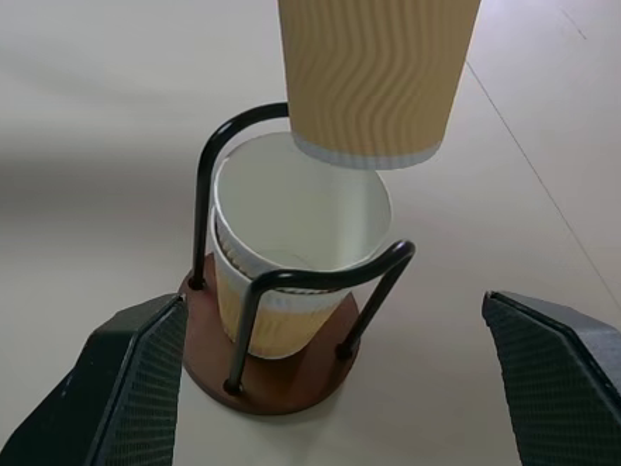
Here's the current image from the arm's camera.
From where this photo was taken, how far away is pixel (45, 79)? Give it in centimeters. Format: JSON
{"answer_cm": 38.5}
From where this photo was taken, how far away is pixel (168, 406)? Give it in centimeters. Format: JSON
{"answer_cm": 8.6}
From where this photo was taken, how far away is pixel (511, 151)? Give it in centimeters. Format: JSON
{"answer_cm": 44.8}
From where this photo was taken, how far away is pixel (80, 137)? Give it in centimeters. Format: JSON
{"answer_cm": 36.4}
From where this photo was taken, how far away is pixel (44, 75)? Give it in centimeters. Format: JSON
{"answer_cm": 38.7}
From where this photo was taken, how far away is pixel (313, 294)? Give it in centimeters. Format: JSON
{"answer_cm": 21.7}
